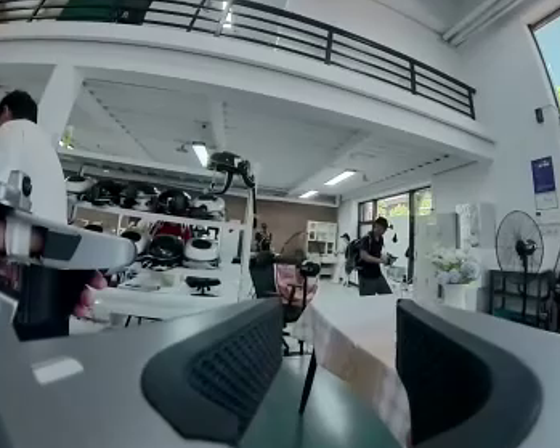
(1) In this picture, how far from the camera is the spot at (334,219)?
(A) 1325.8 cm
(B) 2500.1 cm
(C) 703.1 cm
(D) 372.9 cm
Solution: C
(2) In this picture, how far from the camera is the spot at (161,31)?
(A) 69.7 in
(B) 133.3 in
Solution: A
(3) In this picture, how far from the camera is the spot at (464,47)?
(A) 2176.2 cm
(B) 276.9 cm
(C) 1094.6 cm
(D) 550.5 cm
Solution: B
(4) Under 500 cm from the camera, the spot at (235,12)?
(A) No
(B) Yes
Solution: B
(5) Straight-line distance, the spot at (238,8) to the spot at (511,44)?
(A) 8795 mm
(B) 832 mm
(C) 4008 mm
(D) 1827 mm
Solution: C
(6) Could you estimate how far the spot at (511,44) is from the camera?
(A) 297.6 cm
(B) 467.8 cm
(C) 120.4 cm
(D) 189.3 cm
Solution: D
